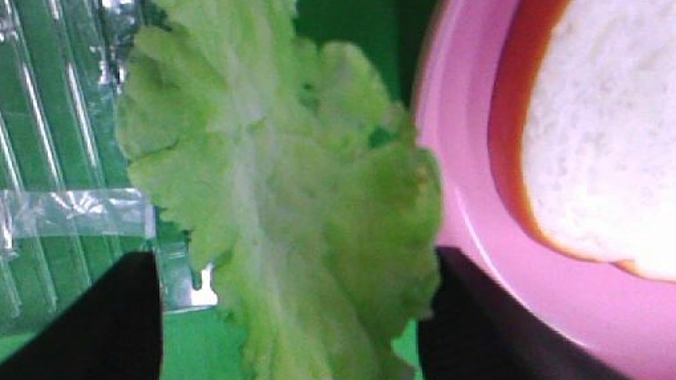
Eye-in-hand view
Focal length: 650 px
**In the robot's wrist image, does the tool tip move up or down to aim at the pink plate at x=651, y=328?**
down

